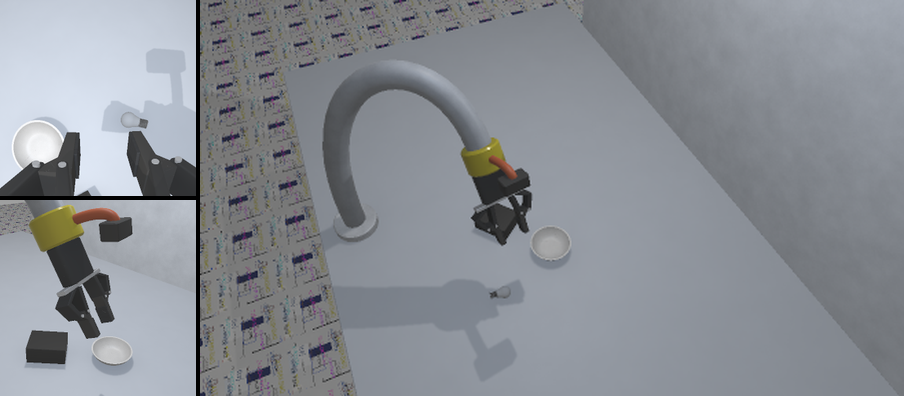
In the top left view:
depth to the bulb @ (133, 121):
25.2 centimeters
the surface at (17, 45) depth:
30.0 centimeters
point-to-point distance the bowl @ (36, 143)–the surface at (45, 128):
2.9 centimeters
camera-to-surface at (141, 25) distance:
31.3 centimeters
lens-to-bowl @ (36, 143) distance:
25.9 centimeters
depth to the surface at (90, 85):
28.5 centimeters
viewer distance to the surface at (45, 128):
25.9 centimeters
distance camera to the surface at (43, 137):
26.1 centimeters
